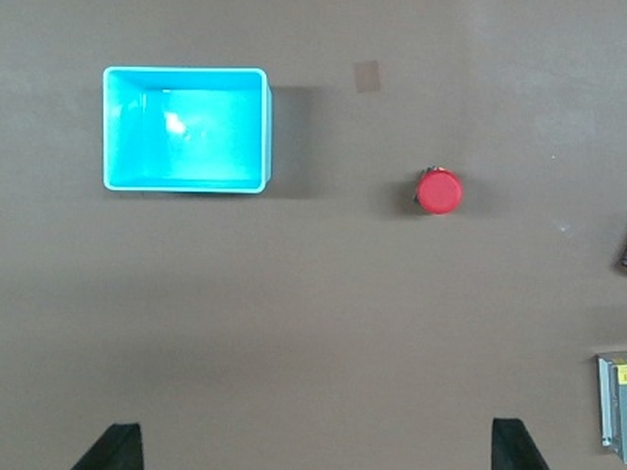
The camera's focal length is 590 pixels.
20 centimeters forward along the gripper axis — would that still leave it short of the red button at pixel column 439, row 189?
Yes

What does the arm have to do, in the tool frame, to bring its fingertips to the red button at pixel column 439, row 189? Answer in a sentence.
The TCP reaches the red button at pixel column 439, row 189 after a tool-frame translation of 80 millimeters right, 51 millimeters up and 351 millimeters forward.

